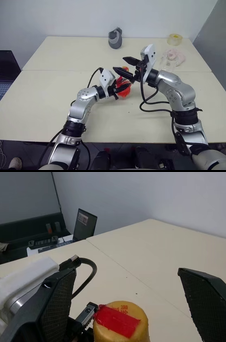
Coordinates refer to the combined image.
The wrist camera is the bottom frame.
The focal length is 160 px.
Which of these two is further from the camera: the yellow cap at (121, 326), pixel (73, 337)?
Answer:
pixel (73, 337)
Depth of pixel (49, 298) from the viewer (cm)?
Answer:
6.6 centimetres
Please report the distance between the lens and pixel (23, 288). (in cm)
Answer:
11.0 centimetres
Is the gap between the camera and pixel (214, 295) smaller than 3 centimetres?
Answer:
no
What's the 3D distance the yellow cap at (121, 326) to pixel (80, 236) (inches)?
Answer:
35.6 inches
